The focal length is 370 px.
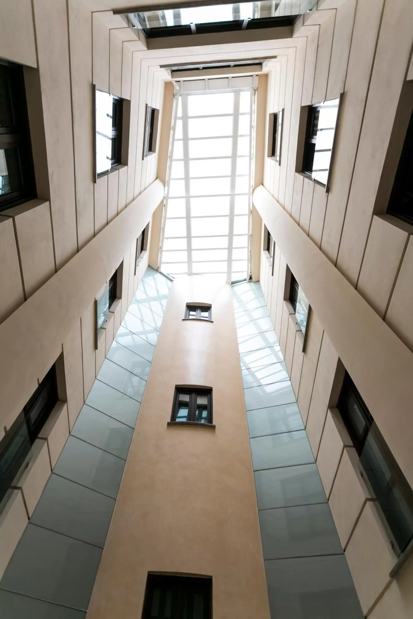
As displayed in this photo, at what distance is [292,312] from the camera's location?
1138cm

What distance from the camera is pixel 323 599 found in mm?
7273

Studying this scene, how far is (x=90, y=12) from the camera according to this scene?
705cm

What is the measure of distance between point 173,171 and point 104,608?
700 inches

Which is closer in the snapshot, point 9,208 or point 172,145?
point 9,208

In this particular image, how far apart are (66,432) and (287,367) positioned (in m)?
6.54

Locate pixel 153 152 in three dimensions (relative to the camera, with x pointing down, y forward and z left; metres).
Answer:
(-6.69, 15.79, 2.27)

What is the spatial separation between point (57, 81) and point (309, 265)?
5.81 meters

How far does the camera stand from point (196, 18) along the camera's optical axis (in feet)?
27.0

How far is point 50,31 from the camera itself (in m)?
5.57

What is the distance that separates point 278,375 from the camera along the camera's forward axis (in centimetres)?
1267

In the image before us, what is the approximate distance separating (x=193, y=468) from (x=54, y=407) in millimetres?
4396

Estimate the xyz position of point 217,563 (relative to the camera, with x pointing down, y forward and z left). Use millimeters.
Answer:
(5613, 8172, -235)

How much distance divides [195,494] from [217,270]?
15309mm

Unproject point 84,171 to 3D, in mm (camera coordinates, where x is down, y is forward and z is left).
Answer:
(-2838, 7605, 2494)

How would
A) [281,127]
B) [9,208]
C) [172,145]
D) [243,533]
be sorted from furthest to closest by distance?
[172,145] → [281,127] → [243,533] → [9,208]

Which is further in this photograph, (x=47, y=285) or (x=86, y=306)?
(x=86, y=306)

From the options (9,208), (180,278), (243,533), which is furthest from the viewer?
(180,278)

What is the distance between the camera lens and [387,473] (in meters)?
5.16

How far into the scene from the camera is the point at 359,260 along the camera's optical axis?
609 cm

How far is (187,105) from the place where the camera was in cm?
1742

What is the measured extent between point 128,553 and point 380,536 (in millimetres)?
5640

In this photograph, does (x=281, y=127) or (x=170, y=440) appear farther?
(x=281, y=127)
